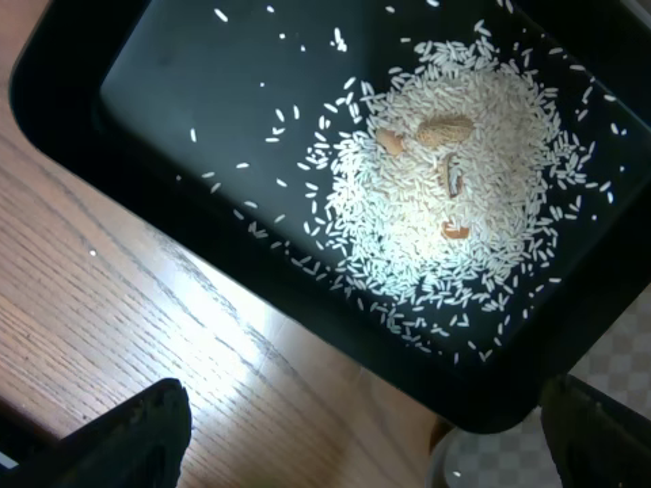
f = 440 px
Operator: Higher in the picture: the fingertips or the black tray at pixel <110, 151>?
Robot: The black tray at pixel <110, 151>
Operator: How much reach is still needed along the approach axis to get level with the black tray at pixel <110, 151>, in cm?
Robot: 14.1 cm
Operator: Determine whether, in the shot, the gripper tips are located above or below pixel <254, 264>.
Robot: Below
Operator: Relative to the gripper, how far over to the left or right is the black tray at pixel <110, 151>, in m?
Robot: Left by 0.123 m
